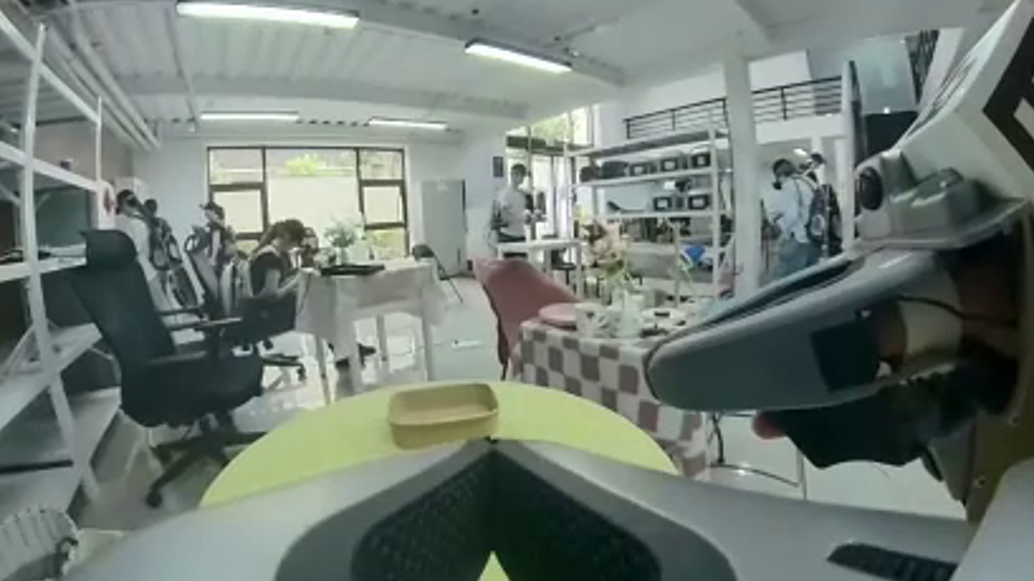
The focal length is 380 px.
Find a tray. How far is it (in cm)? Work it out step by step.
Pixel: (451, 405)
Opposite edges: (390, 422), (495, 405)
Span in the image = sqrt((495 - 390)**2 + (422 - 405)**2) = 106 px
True span ~ 17.3 cm
Distance from the camera = focal length * true span / span in the image = 380 * 17.3 / 106 = 62.0 cm
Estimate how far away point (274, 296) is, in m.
2.38
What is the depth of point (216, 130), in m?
4.73
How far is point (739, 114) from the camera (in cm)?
354.2
